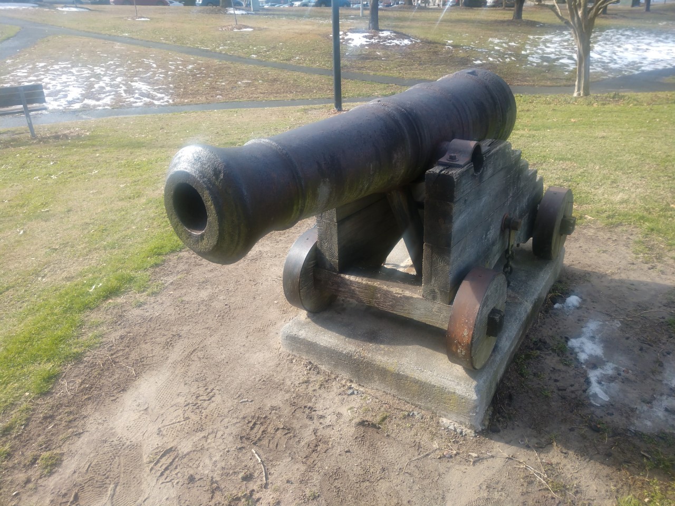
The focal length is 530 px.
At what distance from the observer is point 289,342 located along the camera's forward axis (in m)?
3.72

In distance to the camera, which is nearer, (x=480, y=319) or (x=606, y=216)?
(x=480, y=319)

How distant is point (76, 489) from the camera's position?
278 centimetres

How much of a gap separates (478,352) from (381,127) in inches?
53.8

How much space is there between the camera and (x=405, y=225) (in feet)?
11.3

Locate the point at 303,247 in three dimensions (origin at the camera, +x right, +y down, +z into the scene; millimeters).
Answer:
(-228, -37, 3576)

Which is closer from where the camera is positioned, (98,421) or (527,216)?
(98,421)

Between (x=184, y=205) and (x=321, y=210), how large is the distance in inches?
26.9

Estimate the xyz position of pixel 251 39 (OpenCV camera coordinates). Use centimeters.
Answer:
(-424, -1052, 2620)

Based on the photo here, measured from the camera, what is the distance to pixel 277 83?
1706cm

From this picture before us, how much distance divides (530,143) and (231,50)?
18.0 metres

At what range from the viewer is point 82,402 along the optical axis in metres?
3.39

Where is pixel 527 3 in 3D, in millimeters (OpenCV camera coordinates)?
(16266, -21379, 45719)

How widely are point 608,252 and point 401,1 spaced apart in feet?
168

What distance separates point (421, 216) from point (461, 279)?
60cm

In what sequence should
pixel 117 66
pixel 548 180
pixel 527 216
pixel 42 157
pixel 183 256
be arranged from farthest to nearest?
pixel 117 66 > pixel 42 157 > pixel 548 180 > pixel 183 256 > pixel 527 216

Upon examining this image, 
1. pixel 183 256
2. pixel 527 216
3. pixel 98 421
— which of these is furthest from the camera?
pixel 183 256

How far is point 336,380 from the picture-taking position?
3.51 meters

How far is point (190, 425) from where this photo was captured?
3174 mm

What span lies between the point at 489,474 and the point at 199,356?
210 cm

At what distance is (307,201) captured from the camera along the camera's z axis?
2.33 metres

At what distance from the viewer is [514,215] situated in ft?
12.9

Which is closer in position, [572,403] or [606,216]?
[572,403]
